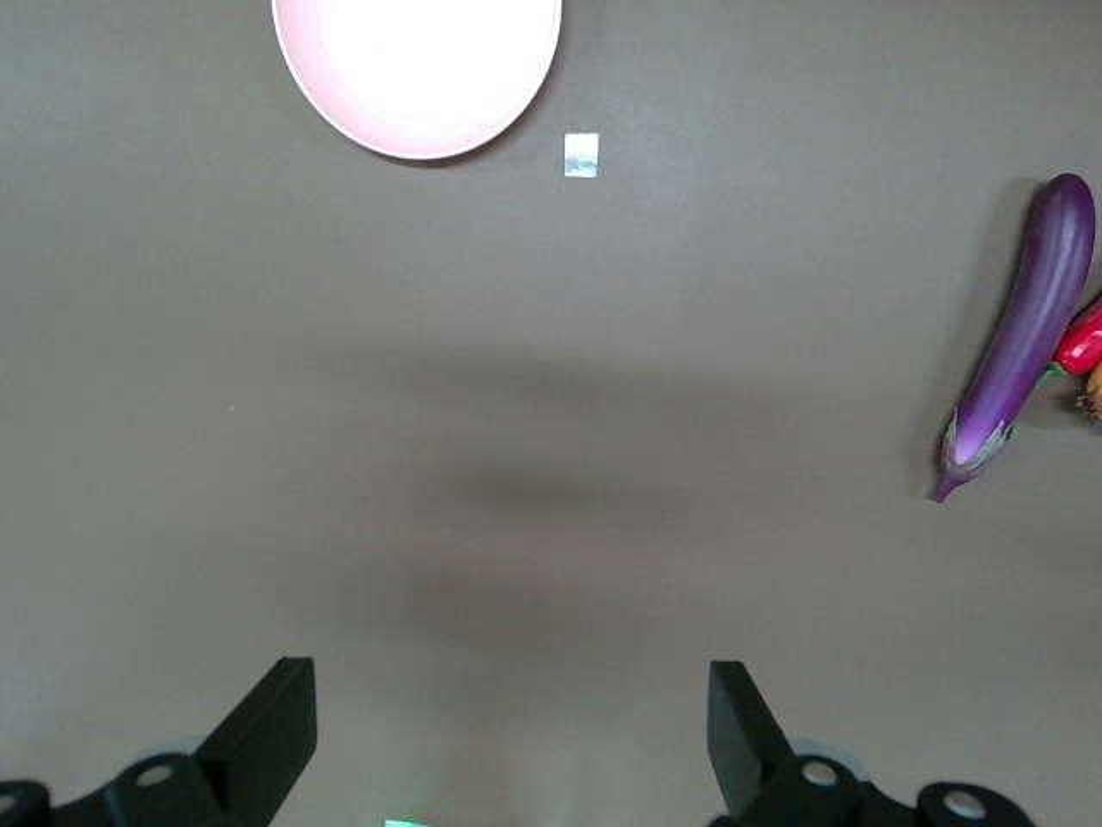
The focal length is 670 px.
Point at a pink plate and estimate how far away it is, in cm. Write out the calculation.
Location: (419, 78)
Edges: (297, 80), (543, 80)
Apparent span = 543 - 297 = 246 px
Real span ≈ 17.2 cm
Distance = focal length * real span / apparent span = 670 * 17.2 / 246 = 46.8 cm
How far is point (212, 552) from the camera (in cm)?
59.5
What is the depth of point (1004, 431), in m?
0.500
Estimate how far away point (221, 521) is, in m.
0.587
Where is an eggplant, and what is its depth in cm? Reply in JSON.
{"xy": [1058, 250], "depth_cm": 45.9}
